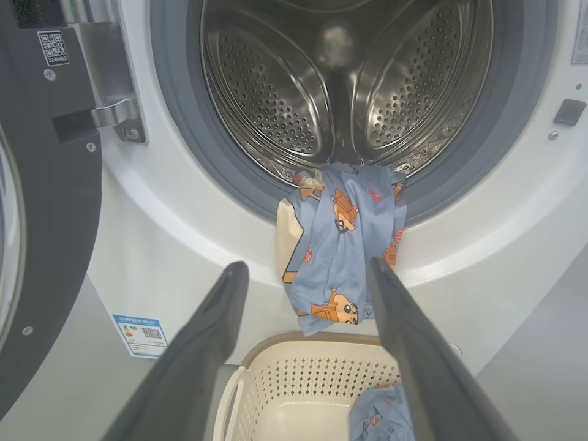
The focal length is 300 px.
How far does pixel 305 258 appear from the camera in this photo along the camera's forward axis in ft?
1.082

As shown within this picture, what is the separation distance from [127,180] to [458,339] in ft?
1.597

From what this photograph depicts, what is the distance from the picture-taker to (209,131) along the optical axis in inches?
11.91

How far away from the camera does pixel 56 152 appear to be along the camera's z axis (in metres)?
0.227

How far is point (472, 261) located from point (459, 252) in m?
0.018

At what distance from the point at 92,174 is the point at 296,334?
0.313 meters

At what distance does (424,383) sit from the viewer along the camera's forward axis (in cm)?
6.0

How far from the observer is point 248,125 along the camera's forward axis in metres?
0.655

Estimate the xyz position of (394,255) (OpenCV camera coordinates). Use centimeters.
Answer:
(11.7, 4.1, 33.9)

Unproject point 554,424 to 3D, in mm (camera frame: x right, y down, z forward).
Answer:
(457, 359, 459)

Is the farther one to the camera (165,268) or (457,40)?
(457,40)

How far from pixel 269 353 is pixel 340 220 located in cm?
22.9

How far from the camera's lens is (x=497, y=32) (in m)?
0.259

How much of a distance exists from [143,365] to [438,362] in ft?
1.928

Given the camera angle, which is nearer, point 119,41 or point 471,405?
point 471,405

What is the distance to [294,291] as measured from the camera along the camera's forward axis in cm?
32.6

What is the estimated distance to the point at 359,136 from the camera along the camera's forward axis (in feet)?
2.120

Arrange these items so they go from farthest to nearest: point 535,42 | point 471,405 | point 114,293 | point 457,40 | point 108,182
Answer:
point 457,40
point 114,293
point 108,182
point 535,42
point 471,405

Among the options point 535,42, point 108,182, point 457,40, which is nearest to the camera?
point 535,42

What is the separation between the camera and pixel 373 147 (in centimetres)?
65.6

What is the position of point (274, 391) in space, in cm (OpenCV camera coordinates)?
(-3.1, 27.1, 46.3)

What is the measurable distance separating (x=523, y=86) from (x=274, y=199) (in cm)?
25.9

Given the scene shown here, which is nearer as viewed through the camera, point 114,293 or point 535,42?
point 535,42
